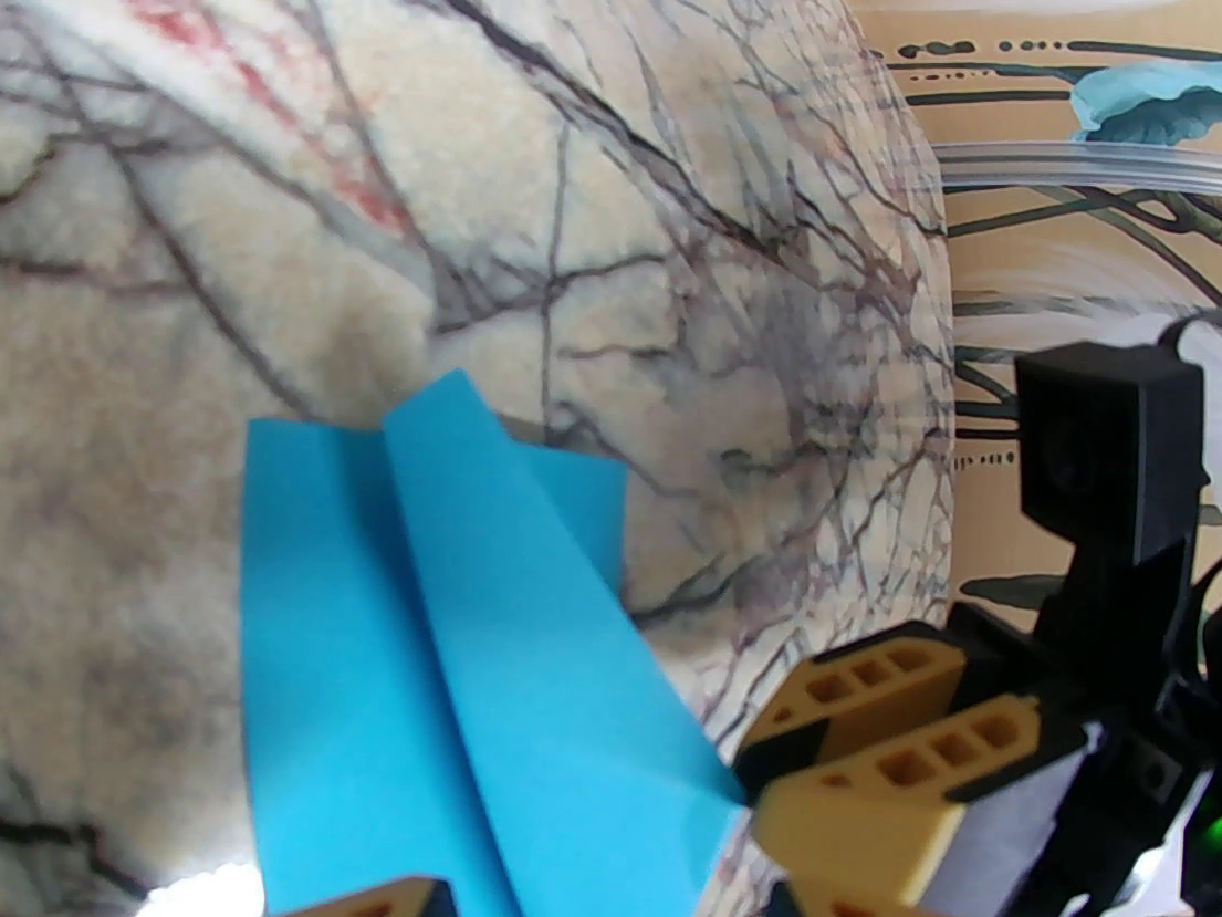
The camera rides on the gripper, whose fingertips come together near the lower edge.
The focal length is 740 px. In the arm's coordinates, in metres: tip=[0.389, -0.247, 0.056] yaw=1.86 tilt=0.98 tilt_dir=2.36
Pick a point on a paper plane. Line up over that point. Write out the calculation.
Paper plane: pixel (460, 686)
Going straight down, the gripper lands at: (354, 794)
Gap right in the image ≈ 0.018 m
Gap up in the image ≈ 0.019 m
Image right, in the arm's axes = (cos(yaw), sin(yaw)) = (cos(1.86), sin(1.86)) = (-0.285, 0.958)
Image up, in the arm's axes = (-sin(yaw), cos(yaw)) = (-0.958, -0.285)
Move = gap right × image right + gap up × image up = 0.018 × (-0.285, 0.958) + 0.019 × (-0.958, -0.285) = (-0.023, 0.012) m
Goal = tip + move = (0.389, -0.247) + (-0.023, 0.012) = (0.366, -0.235) m
Distance to move = √((-0.023)² + 0.012²) = 0.026 m
Lined up before moving (within 0.02 m)? 0.026 ≥ 0.02, so no
